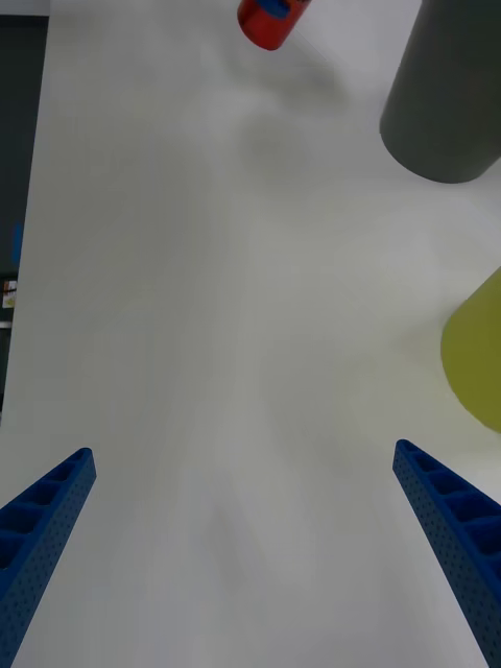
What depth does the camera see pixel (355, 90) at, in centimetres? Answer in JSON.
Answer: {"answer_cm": 56}
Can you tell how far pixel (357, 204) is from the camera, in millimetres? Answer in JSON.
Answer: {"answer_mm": 489}
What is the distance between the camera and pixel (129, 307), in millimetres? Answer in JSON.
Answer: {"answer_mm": 390}
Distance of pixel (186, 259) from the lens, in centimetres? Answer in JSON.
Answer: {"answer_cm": 42}
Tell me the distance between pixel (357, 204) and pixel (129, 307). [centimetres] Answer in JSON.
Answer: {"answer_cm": 29}
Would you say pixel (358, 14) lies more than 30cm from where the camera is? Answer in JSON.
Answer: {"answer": true}
